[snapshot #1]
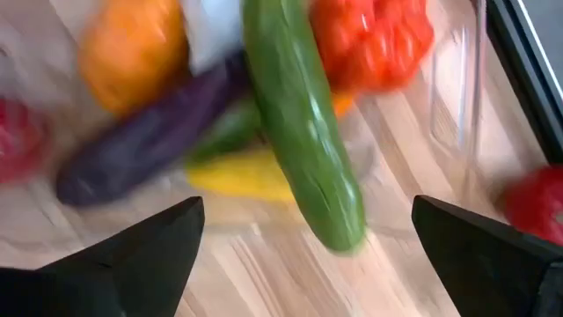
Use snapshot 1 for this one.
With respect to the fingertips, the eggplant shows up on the left side of the frame.
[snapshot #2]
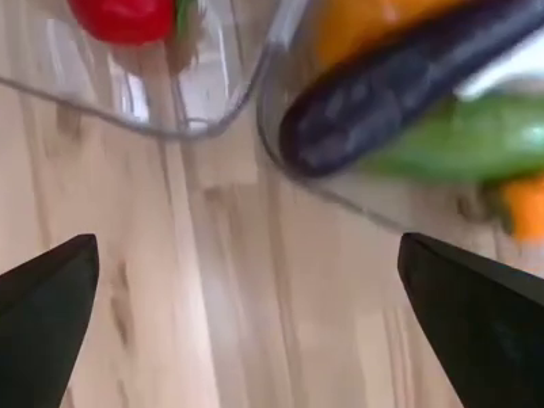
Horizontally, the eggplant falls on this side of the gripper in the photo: right
